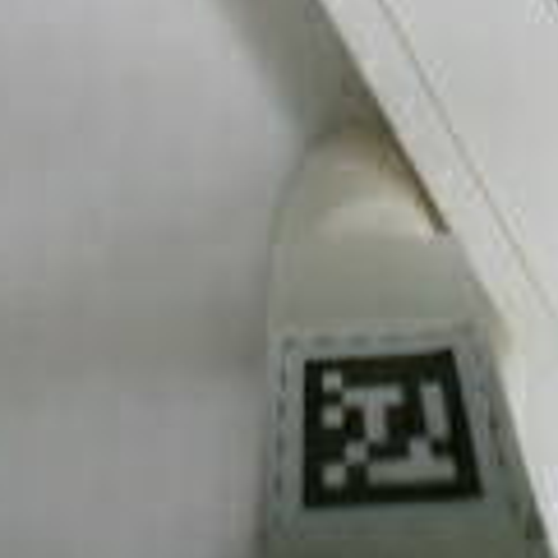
Q: How much is the distance from point [495, 182] to point [43, 408] in m? Digits only.
A: 0.098
Q: Can you tell if point [495, 182] is more than 0.06 m away from the camera? Return a boolean.
A: true
Q: What's the length of the vector from point [85, 154] to point [172, 80] in m? Digits only.
A: 0.020
Q: What's the distance from my viewpoint to point [43, 408] in m? Digits only.
A: 0.162
Q: Not the pixel distance, the real one: how far is point [122, 338] from point [541, 269] in m? Digits only.
A: 0.087
Q: Tell me if point [532, 136] is farther away than point [85, 154]. Return a boolean.
A: false
Q: Estimate depth: point [172, 80]. Report lengths in m. Digits only.
A: 0.149
